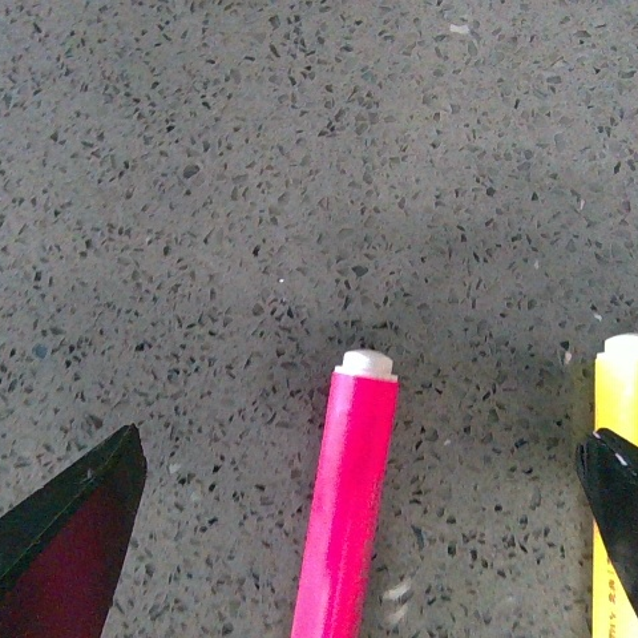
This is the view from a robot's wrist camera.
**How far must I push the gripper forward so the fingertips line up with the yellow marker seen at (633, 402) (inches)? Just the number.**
0.5

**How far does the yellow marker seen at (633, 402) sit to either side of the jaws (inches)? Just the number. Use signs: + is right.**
2.4

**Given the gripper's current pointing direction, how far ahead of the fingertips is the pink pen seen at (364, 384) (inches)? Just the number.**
0.8

